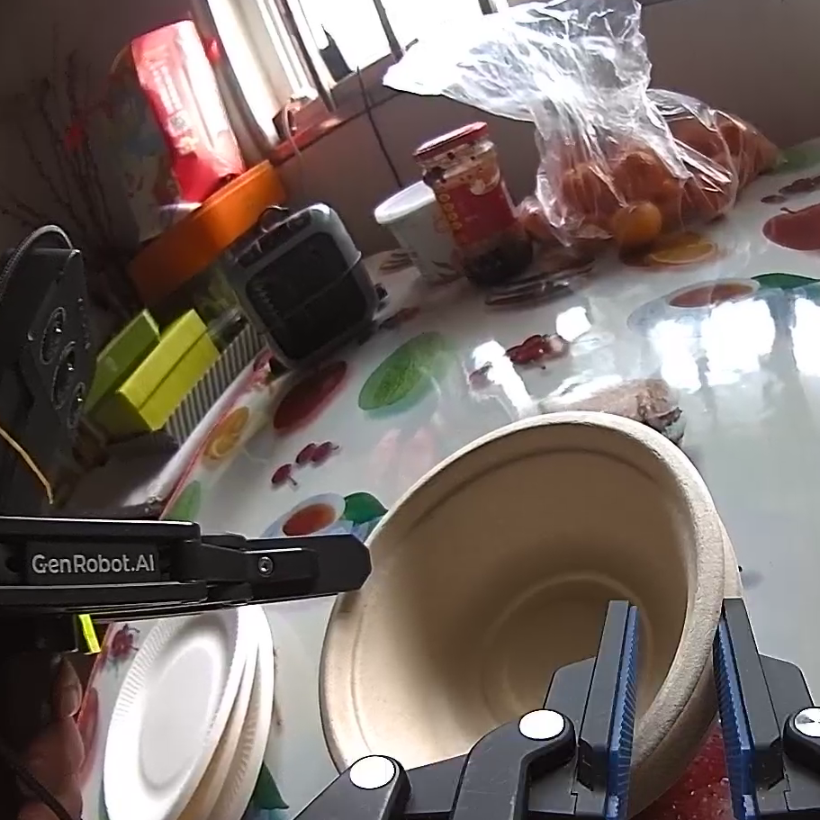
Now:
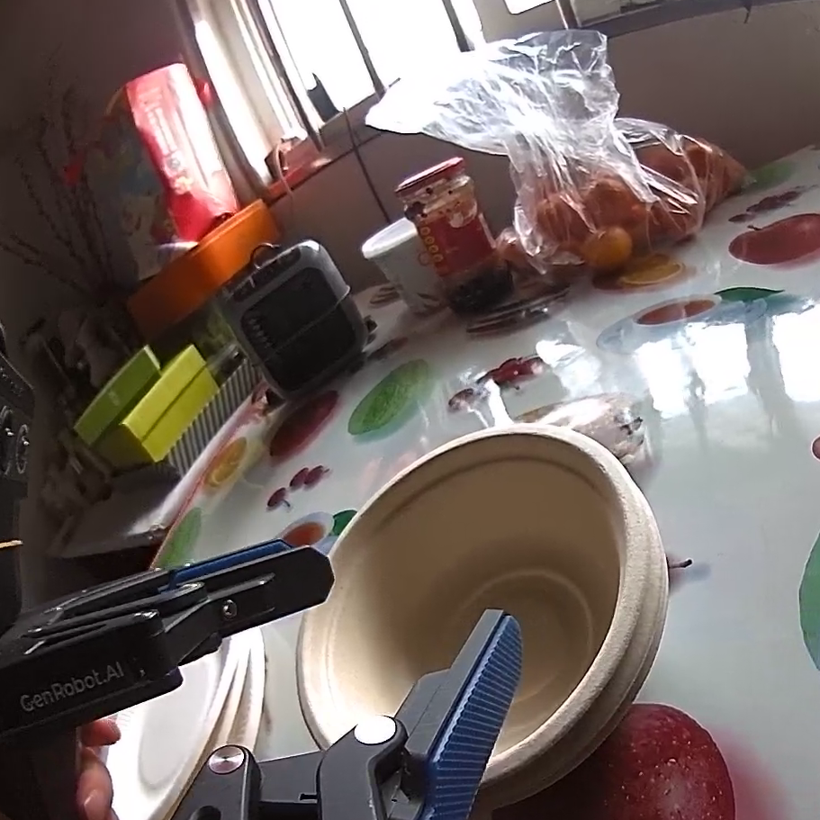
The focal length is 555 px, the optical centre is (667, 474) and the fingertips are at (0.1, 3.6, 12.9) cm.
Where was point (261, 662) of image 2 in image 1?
[269, 656]
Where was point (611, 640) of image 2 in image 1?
[688, 646]
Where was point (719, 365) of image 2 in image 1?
[759, 356]
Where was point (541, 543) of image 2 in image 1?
[596, 544]
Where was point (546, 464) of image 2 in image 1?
[607, 458]
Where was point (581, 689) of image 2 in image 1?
[666, 697]
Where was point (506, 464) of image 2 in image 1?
[564, 455]
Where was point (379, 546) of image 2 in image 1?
[421, 537]
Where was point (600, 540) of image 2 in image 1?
[663, 543]
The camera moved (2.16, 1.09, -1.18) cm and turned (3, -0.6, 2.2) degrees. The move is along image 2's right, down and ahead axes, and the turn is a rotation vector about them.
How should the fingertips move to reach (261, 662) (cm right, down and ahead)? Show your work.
Match in image 1: (269, 656)
Lens distortion: noticeable, but triangulation still works here
Corrected for the turn = (269, 656) rotated by (-3, 0.6, -2.2) degrees = (278, 703)
Disparity in y = 703 − 662 = 41 px
Pixels from centre = 703 − 474 = 229 px
Depth = (focal length × move down − pixels from centre × move ahead) / disparity = (555 × 1.09 − 229 × (-1.18)) / 41 = (604.95 − (-270.22)) / 41 = 875.17 / 41 = 21.3 cm
Right of the camera ≈ -20.5 cm
Down from the camera ≈ 9.5 cm
Offset = (right, down, depth) − fingertips = (-20.5, 9.5, 21.3) − (0.1, 3.6, 12.9) = (-20.6, 5.9, 8.4) cm
Is that point where the fingertips would close? no
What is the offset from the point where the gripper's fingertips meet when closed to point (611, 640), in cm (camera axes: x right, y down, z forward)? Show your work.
Match in image 1: (688, 646)
Lens distortion: small
Corrected for the turn = (688, 646) rotated by (-3, 0.6, -2.2) degrees = (702, 677)
Disparity in x = 702 − 611 = 91 px
Pixels from centre = 702 − 667 = 35 px
Depth = (focal length × move right − pixels from centre × move ahead) / disparity = (555 × 2.16 − 35 × (-1.18)) / 91 = (1198.8 − (-41.3)) / 91 = 1240.1 / 91 = 13.6 cm
Right of the camera = (x − centre x) × depth / focal length = (611 − 667) × 13.6 / 555 = -1.4 cm
Down from the camera = (y − centre y) × depth / focal length = (640 − 474) × 13.6 / 555 = 4.1 cm
Offset = (right, down, depth) − fingertips = (-1.4, 4.1, 13.6) − (0.1, 3.6, 12.9) = (-1.5, 0.5, 0.7) cm
Is that point where the fingertips would close? maybe
